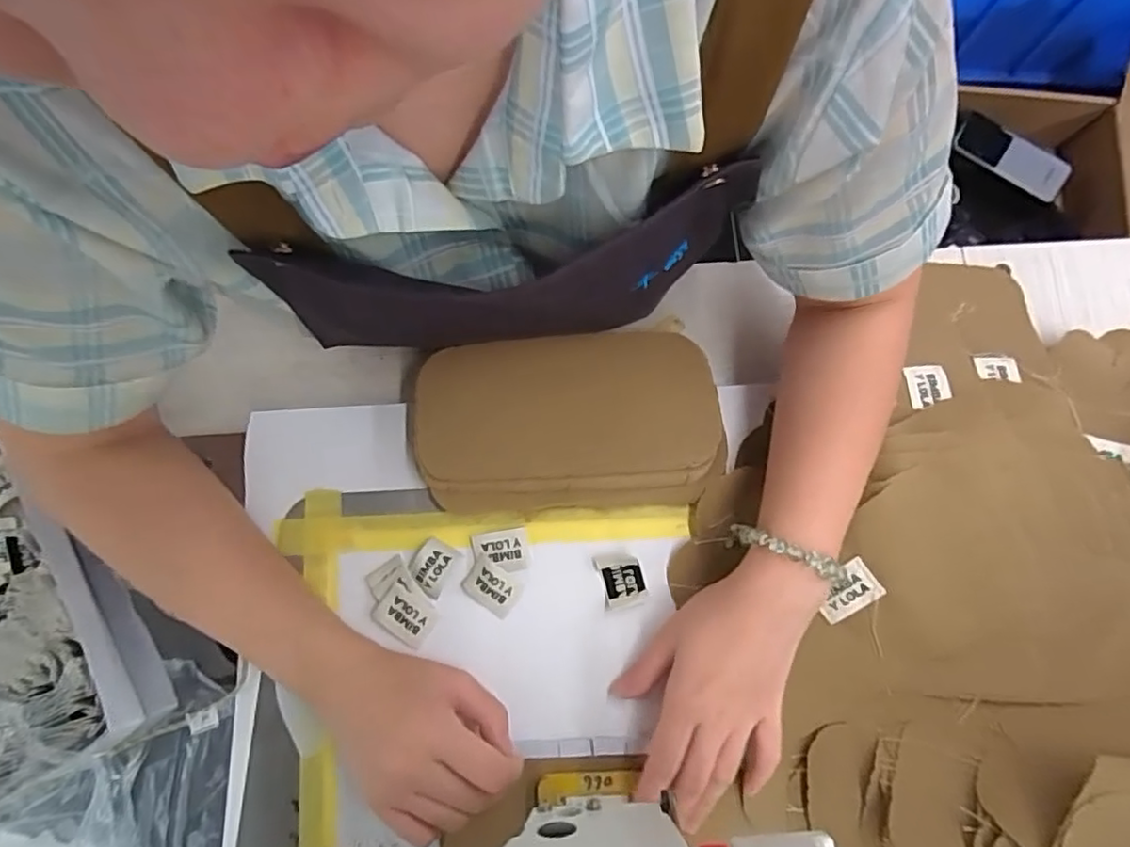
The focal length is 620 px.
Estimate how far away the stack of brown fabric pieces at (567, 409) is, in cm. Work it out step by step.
Opposite edges: (408, 431), (721, 413)
Actual span ≈ 20.9 cm
Apparent span = √((721 - 408)² + (431 - 413)²) = 314 px
Depth = focal length × actual span / apparent span = 620 × 20.9 / 314 = 41.3 cm
